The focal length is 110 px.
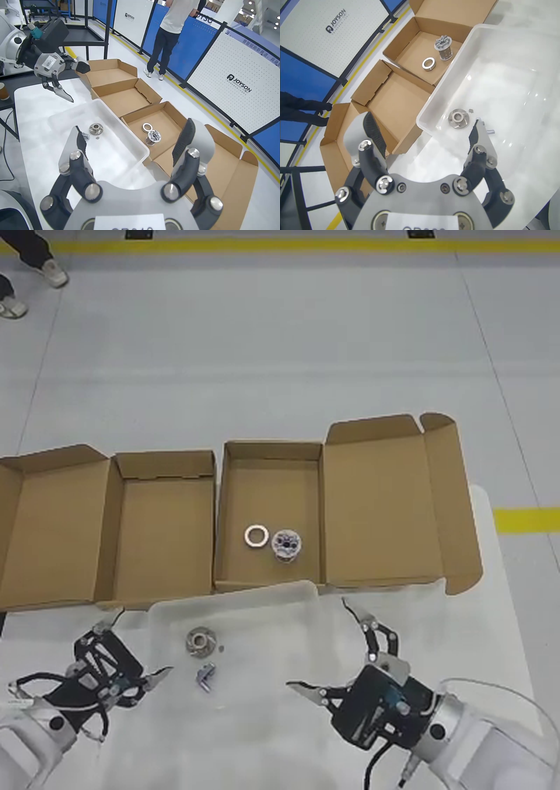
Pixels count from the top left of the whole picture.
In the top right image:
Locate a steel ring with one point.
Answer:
[423, 65]

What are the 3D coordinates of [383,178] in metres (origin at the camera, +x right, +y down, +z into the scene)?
(-0.021, 0.038, 0.062)

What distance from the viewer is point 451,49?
37.2cm

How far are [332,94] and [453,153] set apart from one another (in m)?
2.185

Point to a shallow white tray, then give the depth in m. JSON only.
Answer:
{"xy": [447, 73], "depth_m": 0.250}

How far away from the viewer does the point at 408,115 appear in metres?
0.358

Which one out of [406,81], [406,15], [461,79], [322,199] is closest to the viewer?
[461,79]

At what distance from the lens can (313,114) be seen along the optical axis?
47.02 inches

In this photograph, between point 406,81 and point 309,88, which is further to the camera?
point 309,88

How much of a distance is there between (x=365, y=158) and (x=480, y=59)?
1.295ft

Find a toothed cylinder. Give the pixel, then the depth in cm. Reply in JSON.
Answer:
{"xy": [444, 50], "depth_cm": 33.5}

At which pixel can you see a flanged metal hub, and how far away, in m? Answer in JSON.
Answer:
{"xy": [458, 117], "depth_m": 0.288}

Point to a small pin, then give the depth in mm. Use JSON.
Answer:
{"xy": [491, 131], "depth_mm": 251}

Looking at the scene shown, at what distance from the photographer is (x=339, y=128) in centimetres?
44.3

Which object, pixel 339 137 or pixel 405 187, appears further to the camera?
pixel 339 137

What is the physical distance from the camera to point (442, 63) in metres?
0.368

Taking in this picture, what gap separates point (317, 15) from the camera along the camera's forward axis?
3.607 ft

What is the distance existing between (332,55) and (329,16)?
1.611ft

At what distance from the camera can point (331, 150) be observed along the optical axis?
1.348ft

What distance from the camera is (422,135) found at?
1.047 feet

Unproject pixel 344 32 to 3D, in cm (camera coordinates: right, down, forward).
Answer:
(-105.9, -118.4, 138.0)

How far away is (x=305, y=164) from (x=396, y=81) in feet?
8.172
